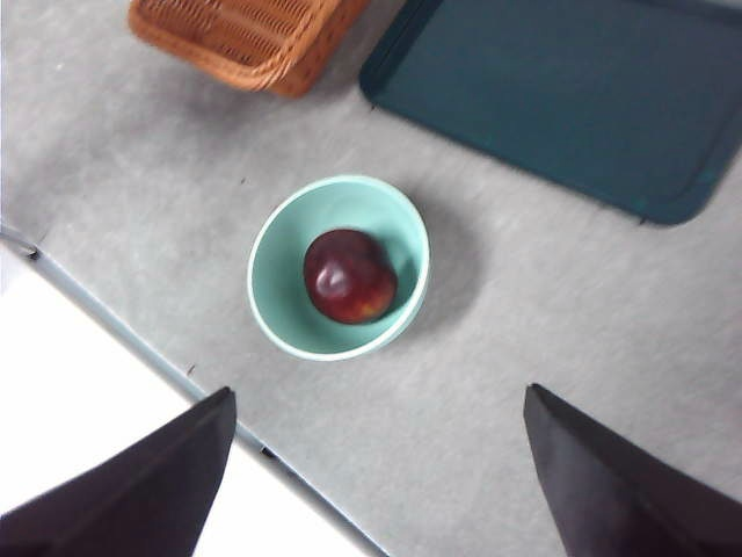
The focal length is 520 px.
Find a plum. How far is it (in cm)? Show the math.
Location: (349, 275)
Opposite edges: (325, 232), (369, 320)
Size in pixels = √((369 − 325)² + (320 − 232)²) = 98 px
Real size ≈ 6.2 cm
Distance = focal length × real size / size in pixels = 520 × 6.2 / 98 = 32.9 cm
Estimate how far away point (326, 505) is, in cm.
33.9
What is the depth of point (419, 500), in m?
0.319
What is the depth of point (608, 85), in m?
0.357
